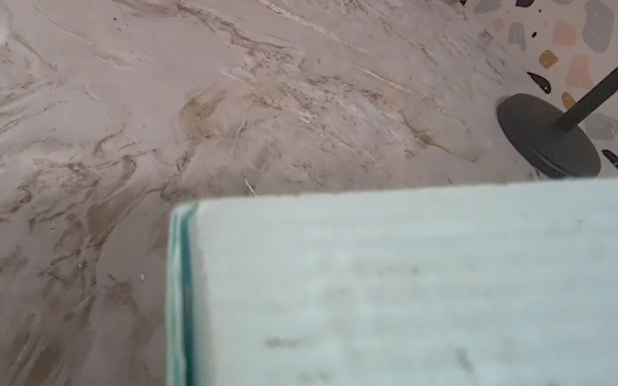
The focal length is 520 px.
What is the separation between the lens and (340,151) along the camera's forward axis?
455mm

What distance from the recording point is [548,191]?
0.295 feet

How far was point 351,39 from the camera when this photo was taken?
0.579 metres

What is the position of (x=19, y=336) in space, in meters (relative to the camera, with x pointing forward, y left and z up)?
(0.241, 0.145, -0.067)

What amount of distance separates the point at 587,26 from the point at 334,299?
0.803 metres

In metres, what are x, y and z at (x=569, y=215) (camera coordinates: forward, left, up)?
(0.087, -0.036, -0.003)

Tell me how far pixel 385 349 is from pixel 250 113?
14.78 inches

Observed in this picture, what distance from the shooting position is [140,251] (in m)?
0.303

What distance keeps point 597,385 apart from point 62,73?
365mm

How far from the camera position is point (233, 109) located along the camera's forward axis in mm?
419

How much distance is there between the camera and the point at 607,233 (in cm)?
8.5

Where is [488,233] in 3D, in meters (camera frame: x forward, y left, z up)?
(0.081, -0.024, -0.005)

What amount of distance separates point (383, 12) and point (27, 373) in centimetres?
54.8

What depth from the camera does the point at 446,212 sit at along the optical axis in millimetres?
82

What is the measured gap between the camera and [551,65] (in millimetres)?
797

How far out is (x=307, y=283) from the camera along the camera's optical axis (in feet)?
0.225
